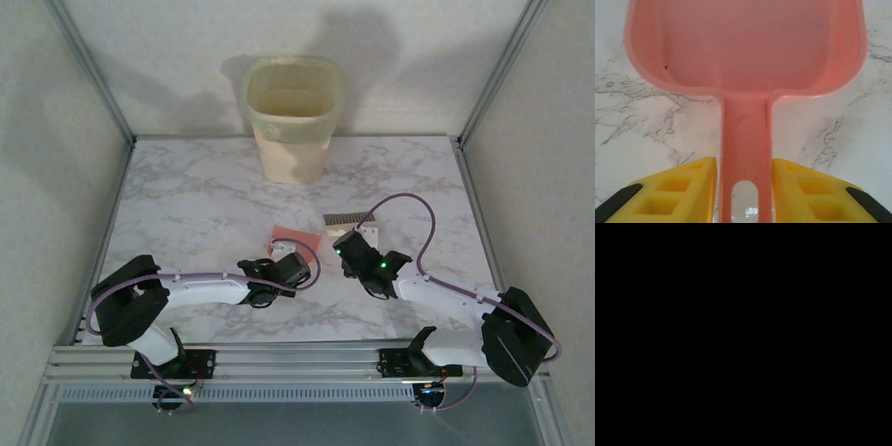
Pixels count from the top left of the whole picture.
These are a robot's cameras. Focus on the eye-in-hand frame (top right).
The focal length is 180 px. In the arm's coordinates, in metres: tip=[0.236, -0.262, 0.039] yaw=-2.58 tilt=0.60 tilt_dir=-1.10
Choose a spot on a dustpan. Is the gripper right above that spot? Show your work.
Dustpan: pixel (743, 46)
Where the gripper would land: (743, 163)
Offset right in the image ≈ 0.000 m
Offset up in the image ≈ 0.078 m
Image right, in the arm's axes = (cos(yaw), sin(yaw)) = (cos(-2.58), sin(-2.58)) = (-0.846, -0.533)
Image up, in the arm's axes = (-sin(yaw), cos(yaw)) = (0.533, -0.846)
Move = offset right · image right + offset up · image up = 0.000 · (-0.846, -0.533) + 0.078 · (0.533, -0.846) = (0.042, -0.066) m
New position = tip + move = (0.236, -0.262) + (0.042, -0.066) = (0.278, -0.328) m
Distance to move = √(0.042² + (-0.066)²) = 0.078 m
Lined up (within 0.02 m)? 0.078 ≥ 0.02, so no
